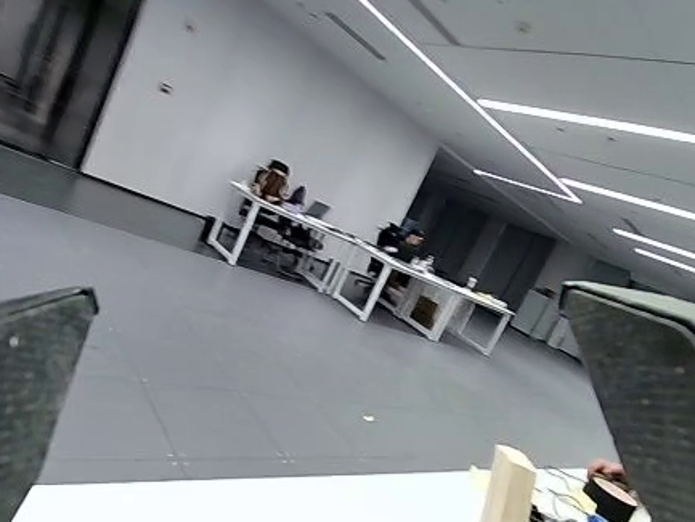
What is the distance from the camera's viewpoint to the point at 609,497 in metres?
0.889

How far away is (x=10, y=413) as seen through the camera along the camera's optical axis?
2.75 inches

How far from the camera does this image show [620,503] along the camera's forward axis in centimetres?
87.0

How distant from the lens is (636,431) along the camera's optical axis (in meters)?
0.072

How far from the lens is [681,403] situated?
63 mm

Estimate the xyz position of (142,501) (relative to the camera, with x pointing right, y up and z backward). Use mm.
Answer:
(-194, -228, -453)

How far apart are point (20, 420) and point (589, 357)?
9.2cm

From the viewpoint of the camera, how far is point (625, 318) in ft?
0.245

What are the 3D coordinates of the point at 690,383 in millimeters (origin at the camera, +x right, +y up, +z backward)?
(44, -16, -61)

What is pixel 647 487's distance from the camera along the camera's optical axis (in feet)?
0.230

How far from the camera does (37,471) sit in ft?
0.252

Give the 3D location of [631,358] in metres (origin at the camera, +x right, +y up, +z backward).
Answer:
(0.044, -0.015, -0.073)

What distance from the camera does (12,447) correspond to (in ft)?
0.230
